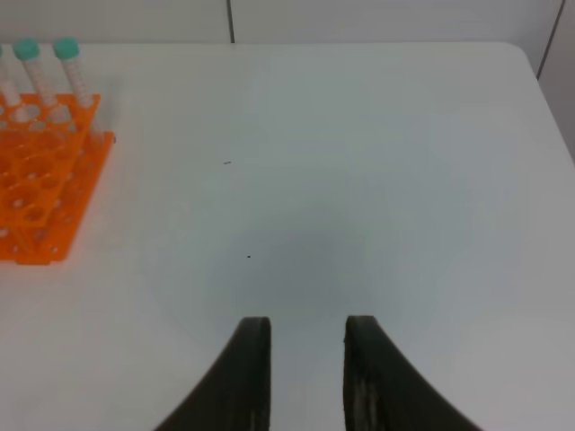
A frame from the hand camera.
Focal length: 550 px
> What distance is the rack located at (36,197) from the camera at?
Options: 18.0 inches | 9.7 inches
18.0 inches
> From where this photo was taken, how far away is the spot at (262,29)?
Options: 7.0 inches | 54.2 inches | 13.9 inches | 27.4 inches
27.4 inches
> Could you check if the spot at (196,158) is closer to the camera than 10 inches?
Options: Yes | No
No
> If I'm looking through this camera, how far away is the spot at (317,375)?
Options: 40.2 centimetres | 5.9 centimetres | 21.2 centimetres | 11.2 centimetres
40.2 centimetres
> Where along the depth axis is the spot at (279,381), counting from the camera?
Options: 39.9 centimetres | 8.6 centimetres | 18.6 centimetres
39.9 centimetres
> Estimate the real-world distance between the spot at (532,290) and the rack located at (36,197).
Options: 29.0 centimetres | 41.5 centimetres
41.5 centimetres
